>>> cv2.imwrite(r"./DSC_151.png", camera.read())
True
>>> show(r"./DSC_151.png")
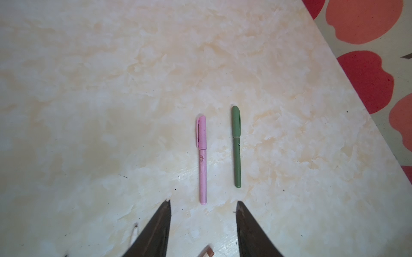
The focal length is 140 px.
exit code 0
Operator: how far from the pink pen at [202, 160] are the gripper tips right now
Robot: 14.8 cm
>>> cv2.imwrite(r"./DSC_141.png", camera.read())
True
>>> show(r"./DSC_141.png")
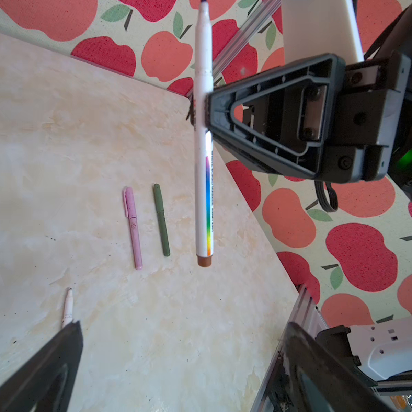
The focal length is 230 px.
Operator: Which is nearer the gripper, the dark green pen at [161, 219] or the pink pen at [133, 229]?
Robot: the pink pen
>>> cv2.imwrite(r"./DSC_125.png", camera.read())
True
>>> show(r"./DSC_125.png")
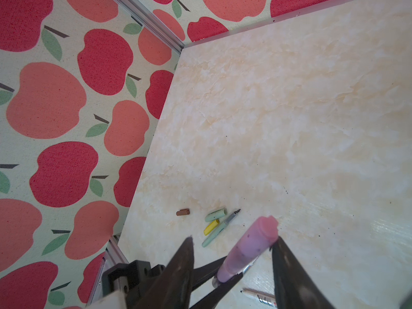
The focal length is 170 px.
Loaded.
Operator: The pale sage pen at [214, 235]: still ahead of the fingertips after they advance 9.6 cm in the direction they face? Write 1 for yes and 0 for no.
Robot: 1
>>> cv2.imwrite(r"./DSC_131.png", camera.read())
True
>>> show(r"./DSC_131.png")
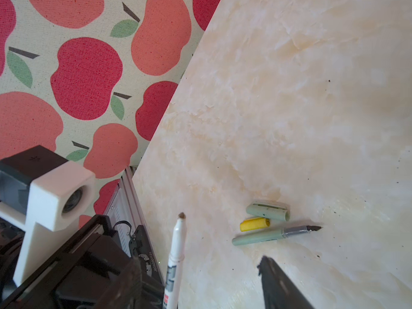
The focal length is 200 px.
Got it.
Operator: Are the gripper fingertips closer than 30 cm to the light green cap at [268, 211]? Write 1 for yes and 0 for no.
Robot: 1
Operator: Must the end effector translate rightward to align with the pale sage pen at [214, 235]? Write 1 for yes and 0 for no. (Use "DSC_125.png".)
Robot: 0
